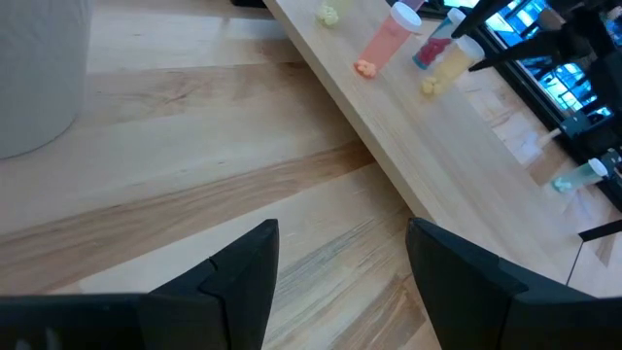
Which way, right or left, should you tell someone standing behind the camera and facing the same way to turn so the white pot at <44, 24> is straight ahead?
Answer: left
With pixel columns counted from the left edge, is the white pot at <44, 24>'s column minus the centre column negative or positive?
Answer: negative
